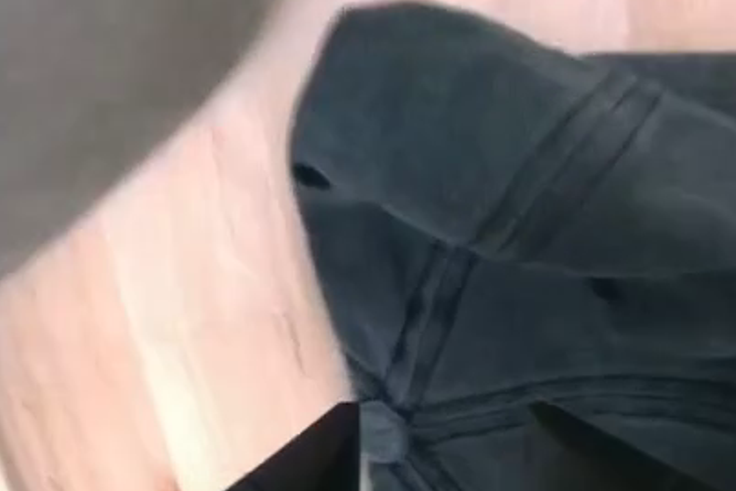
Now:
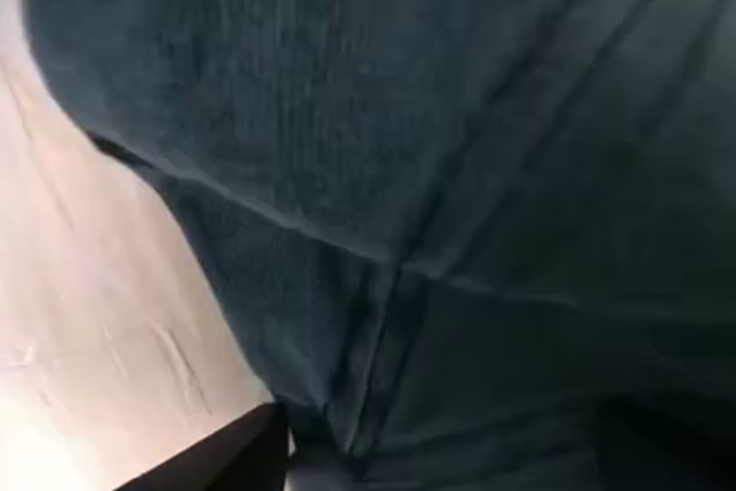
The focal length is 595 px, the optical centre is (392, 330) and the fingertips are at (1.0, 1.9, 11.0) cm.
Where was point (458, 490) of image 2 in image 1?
[469, 440]
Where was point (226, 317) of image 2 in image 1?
[327, 310]
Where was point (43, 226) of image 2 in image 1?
[214, 234]
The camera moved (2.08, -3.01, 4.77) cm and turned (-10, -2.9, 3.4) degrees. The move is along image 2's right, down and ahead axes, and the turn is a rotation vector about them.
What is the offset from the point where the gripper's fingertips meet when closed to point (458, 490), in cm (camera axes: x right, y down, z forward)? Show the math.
Same point in image 1: (469, 440)
Lens distortion: small
With the camera's turn undone = (469, 440) rotated by (10, 2.9, -3.4) degrees = (502, 330)
Parallax in y = 330 - 490 = -160 px
Pixels from centre = 330 - 330 = 0 px
Depth = (focal length * move down - pixels from centre * move ahead) / parallax = (595 * (-3.01) - 0 * 4.77) / (-160) = (-1790.95 - 0) / (-160) = -1790.95 / (-160) = 11.2 cm
Right of the camera = (x - centre x) * depth / focal length = (458 - 392) * 11.2 / 595 = 1.2 cm
Down from the camera = (y - centre y) * depth / focal length = (490 - 330) * 11.2 / 595 = 3.0 cm
From the fingertips = (right, down, depth) - fingertips = (1.2, 3.0, 11.2) - (1.0, 1.9, 11.0) = (0.2, 1.1, 0.2) cm
If I closed now, would that point be between the fingertips? maybe
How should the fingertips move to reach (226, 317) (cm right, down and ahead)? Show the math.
Same point in image 1: (327, 310)
Lens distortion: small
With the camera's turn undone = (327, 310) rotated by (10, 2.9, -3.4) degrees = (352, 208)
Parallax in x = 352 - 226 = 126 px
Pixels from centre = 352 - 392 = -40 px
Depth = (focal length * move right - pixels from centre * move ahead) / parallax = (595 * 2.08 - (-40) * 4.77) / 126 = (1237.6 - (-190.8)) / 126 = 1428.4 / 126 = 11.3 cm
Right of the camera = (x - centre x) * depth / focal length = (226 - 392) * 11.3 / 595 = -3.2 cm
Down from the camera = (y - centre y) * depth / focal length = (317 - 330) * 11.3 / 595 = -0.2 cm
From the fingertips = (right, down, depth) - fingertips = (-3.2, -0.2, 11.3) - (1.0, 1.9, 11.0) = (-4.2, -2.1, 0.3) cm
If I closed now, would that point be between the fingertips? no
